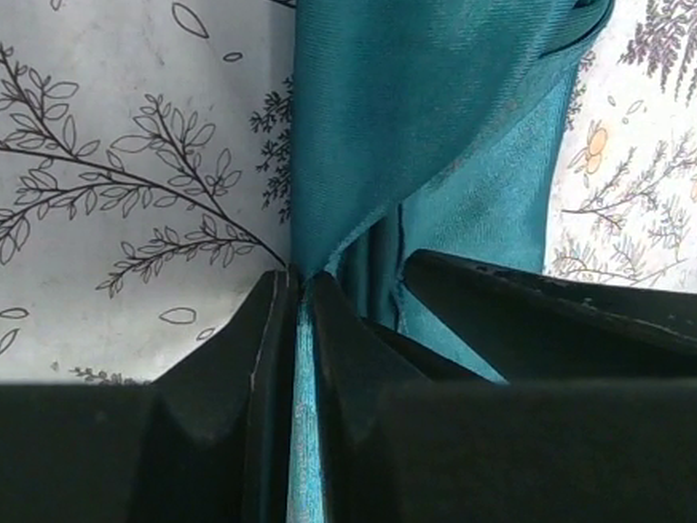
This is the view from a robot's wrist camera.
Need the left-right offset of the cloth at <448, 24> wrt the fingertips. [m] Just about 0.03 m to the right.
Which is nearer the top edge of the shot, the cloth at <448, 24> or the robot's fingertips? The cloth at <448, 24> is nearer the top of the shot than the robot's fingertips.
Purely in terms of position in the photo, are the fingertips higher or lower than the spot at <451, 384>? In the photo, the fingertips appear higher than the spot at <451, 384>.
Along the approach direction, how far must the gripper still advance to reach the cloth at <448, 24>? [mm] About 29 mm.
